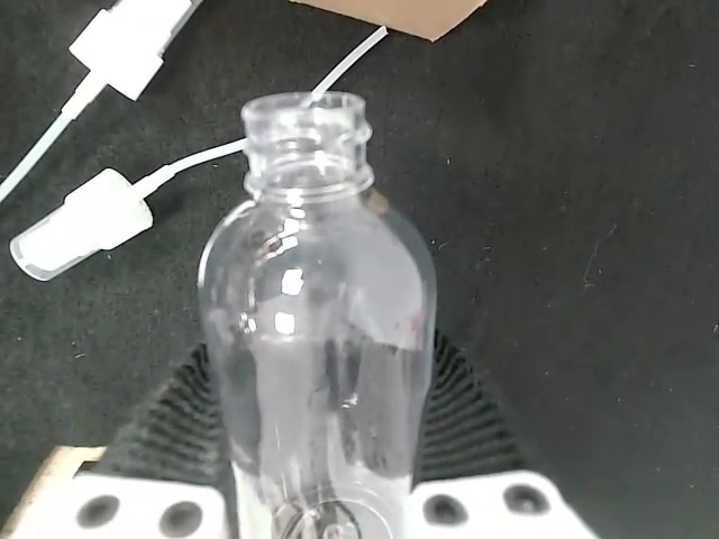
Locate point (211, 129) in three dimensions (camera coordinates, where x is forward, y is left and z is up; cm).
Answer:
(18.3, 5.1, 4.8)

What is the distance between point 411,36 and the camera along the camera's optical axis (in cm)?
18.6

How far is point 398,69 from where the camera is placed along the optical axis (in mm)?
187

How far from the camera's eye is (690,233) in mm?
213

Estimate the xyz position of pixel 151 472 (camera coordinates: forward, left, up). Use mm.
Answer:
(84, 33, -34)

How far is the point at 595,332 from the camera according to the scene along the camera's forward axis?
0.711 feet

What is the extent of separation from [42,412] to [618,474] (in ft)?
0.803

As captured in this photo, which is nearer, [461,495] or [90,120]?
[461,495]

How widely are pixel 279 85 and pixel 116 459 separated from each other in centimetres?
13.8

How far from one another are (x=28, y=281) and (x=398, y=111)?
0.148m

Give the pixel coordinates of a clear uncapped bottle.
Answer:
(316, 316)

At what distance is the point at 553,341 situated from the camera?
21.5 centimetres

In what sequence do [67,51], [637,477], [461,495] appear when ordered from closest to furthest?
[461,495]
[67,51]
[637,477]

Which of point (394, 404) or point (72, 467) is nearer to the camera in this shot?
point (394, 404)

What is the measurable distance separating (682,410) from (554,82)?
0.157 metres

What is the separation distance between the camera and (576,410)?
22.3 cm

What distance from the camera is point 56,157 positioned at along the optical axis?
0.586 ft

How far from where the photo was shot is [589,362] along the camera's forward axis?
0.219 m
